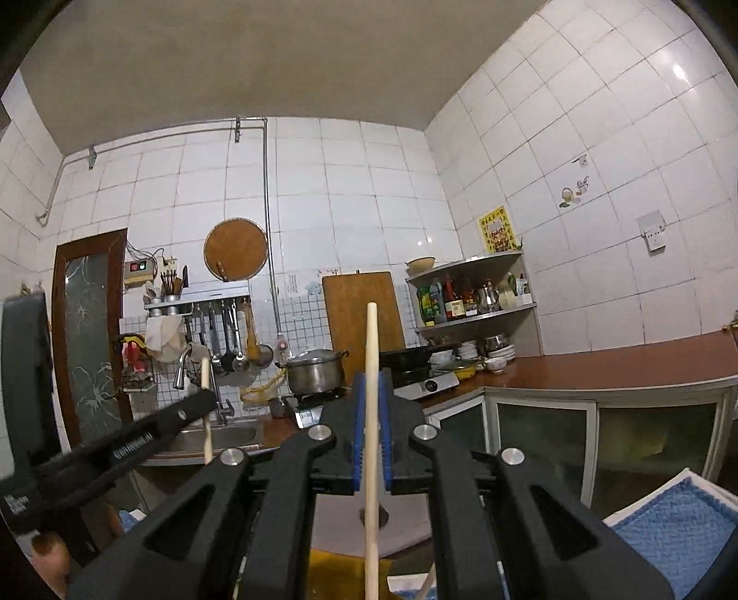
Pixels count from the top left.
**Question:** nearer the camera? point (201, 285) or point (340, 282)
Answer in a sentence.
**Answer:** Between point (340, 282) and point (201, 285), the nearer to the camera turns out to be point (201, 285).

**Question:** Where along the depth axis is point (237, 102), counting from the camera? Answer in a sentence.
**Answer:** The depth of point (237, 102) is 5 feet.

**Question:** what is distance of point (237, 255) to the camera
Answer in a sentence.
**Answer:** Point (237, 255) appears at a camera distance of 5 feet.

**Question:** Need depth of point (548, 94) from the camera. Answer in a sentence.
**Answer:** The camera depth at point (548, 94) is 3 feet.

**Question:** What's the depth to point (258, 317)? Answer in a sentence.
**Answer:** The image puts point (258, 317) at a depth of 5 feet.

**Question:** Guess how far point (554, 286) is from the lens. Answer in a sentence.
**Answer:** The camera is separated from point (554, 286) by 4 feet.

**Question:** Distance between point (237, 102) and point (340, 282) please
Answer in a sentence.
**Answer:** Point (237, 102) and point (340, 282) sit about 5 feet from each other.

